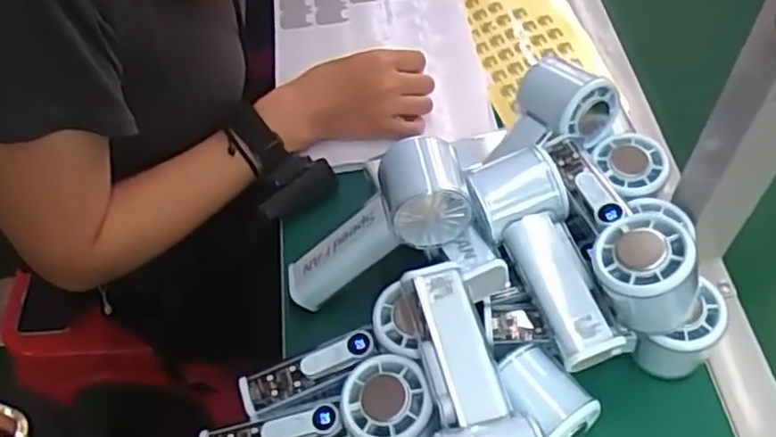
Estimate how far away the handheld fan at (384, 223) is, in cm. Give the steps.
Edge pixels: (288, 269), (463, 178)
Physical size ~ 13.9 cm
Size in pixels = sqrt((463 - 288)**2 + (269 - 178)**2) = 197 px
Focal length ~ 690 px
Distance = focal length * physical size / size in pixels = 690 * 13.9 / 197 = 48.7 cm
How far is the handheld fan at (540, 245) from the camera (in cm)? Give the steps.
Edge pixels: (499, 157), (593, 365)
Physical size ~ 15.1 cm
Size in pixels = sqrt((593 - 499)**2 + (365 - 157)**2) = 228 px
Distance = focal length * physical size / size in pixels = 690 * 15.1 / 228 = 45.7 cm
